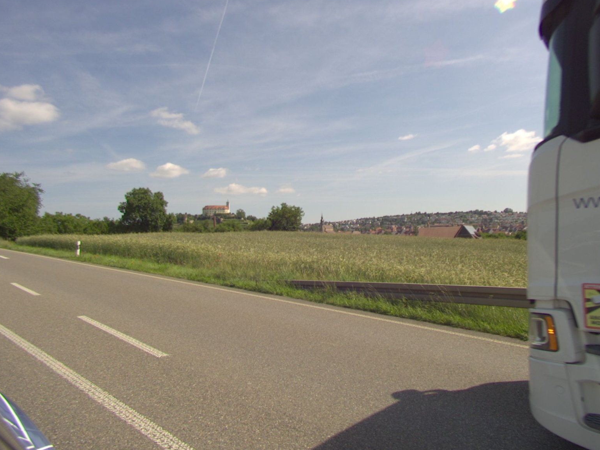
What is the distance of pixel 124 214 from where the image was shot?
71885 mm

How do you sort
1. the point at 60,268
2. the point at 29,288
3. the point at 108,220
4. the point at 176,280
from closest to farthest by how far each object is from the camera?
the point at 29,288 → the point at 176,280 → the point at 60,268 → the point at 108,220

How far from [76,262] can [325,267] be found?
1547cm

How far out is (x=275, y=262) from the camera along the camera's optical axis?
14.5 m

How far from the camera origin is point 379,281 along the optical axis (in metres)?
11.5

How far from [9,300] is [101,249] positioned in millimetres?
18012

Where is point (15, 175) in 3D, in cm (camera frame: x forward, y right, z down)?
(7580, -5298, -908)

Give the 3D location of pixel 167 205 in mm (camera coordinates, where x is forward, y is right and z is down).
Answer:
(75377, -25073, -3558)

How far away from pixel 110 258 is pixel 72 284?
11.1 metres

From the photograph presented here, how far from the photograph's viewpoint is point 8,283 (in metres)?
11.8

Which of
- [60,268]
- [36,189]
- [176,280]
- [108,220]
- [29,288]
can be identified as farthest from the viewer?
[36,189]

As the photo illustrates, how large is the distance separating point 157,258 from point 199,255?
2.82 metres

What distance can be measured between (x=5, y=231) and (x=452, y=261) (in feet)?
218

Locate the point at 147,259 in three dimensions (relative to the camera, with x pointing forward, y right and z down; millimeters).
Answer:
(21215, -8071, 1800)

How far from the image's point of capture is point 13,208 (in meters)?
61.8

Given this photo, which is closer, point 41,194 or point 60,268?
point 60,268

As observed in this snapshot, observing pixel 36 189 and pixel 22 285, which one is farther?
pixel 36 189

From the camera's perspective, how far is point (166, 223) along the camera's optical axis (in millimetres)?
72772

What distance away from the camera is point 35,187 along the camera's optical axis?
7815 centimetres

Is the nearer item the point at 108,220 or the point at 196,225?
the point at 108,220

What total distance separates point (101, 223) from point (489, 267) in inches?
2710

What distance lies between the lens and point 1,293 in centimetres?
980

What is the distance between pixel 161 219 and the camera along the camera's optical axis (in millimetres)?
71388
